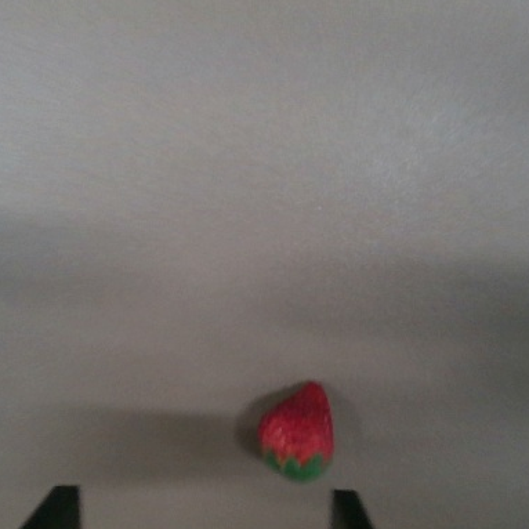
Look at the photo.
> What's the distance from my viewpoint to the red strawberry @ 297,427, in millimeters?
Roughly 207 mm from the viewpoint.
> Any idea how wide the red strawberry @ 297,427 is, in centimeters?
Best guess: 3.1 cm.
